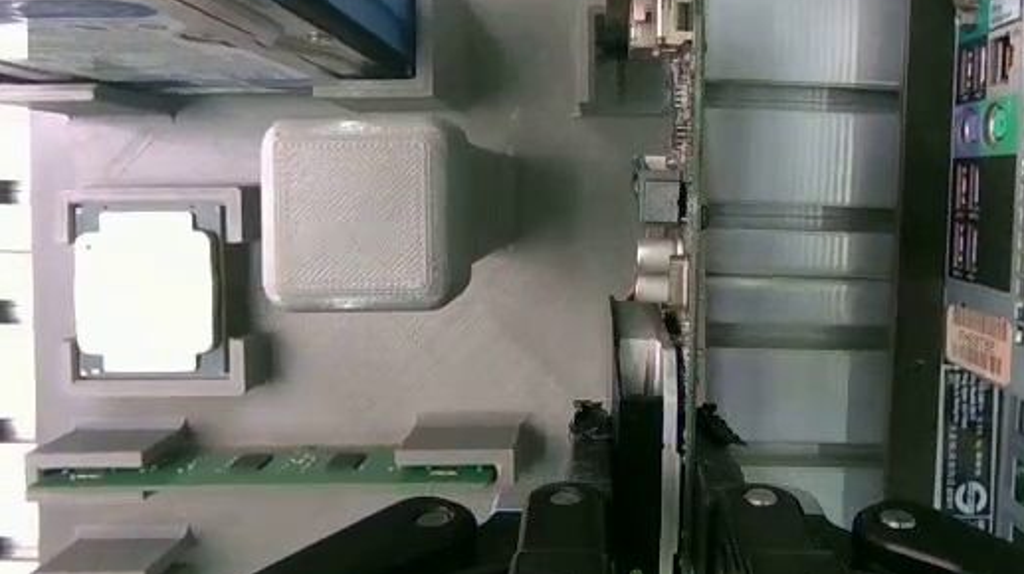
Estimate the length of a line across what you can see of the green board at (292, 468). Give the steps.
Real size ≈ 13.2 cm
Edge pixels: (42, 473), (483, 465)
Apparent size = √((483 - 42)² + (473 - 465)²) = 441 px
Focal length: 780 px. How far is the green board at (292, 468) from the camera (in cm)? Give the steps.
Depth = focal length × real size / apparent size = 780 × 13.2 / 441 = 23.3 cm
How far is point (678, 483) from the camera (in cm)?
13.1
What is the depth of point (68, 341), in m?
0.238
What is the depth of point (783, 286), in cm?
26.1
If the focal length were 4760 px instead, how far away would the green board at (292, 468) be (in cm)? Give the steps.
Depth = focal length × real size / apparent size = 4760 × 13.2 / 441 = 142.5 cm
